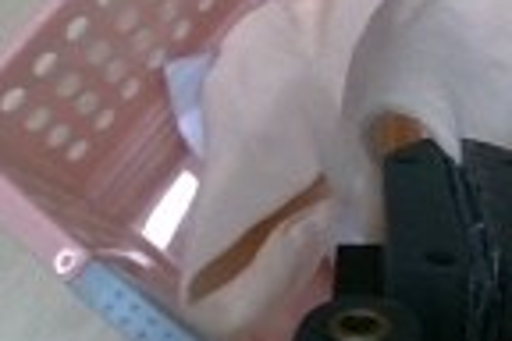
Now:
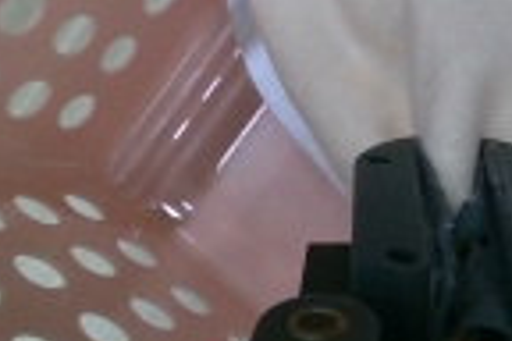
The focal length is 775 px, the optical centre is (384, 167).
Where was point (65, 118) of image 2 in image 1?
[71, 153]
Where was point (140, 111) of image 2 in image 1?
[109, 157]
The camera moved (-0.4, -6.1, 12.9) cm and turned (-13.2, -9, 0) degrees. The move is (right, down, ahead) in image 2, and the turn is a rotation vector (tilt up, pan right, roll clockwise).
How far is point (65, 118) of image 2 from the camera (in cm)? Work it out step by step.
In image 1: (71, 153)
Lens distortion: small
Corrected for the turn = (71, 153) rotated by (13.2, 9, 0) degrees = (198, -25)
Parallax in y = -25 - 118 = -143 px
Pixels from centre = -25 - 167 = -192 px
Depth = (focal length * move down - pixels from centre * move ahead) / parallax = (775 * (-6.1) - (-192) * 12.9) / (-143) = (-4727.5 - (-2476.8)) / (-143) = -2250.7 / (-143) = 15.7 cm
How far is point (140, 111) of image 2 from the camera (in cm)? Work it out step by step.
In image 1: (109, 157)
Lens distortion: small
Corrected for the turn = (109, 157) rotated by (13.2, 9, 0) degrees = (234, -21)
Parallax in y = -21 - 111 = -132 px
Pixels from centre = -21 - 167 = -188 px
Depth = (focal length * move down - pixels from centre * move ahead) / parallax = (775 * (-6.1) - (-188) * 12.9) / (-132) = (-4727.5 - (-2425.2)) / (-132) = -2302.3 / (-132) = 17.4 cm
